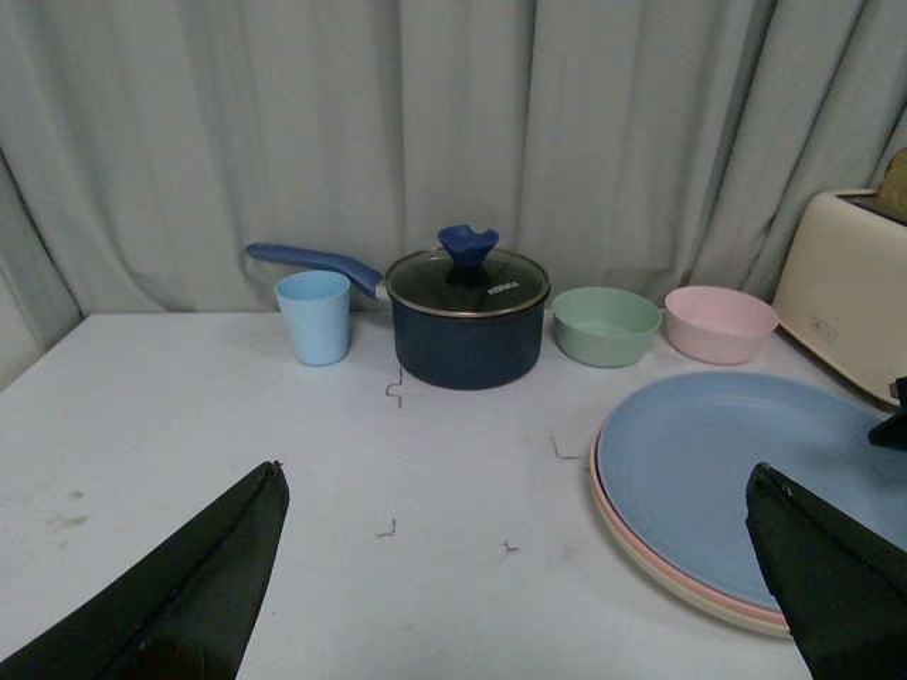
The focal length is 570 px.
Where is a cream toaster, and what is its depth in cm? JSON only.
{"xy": [851, 292], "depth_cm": 56.2}
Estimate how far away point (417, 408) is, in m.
0.54
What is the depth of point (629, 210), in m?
0.64
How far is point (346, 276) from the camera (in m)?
0.60
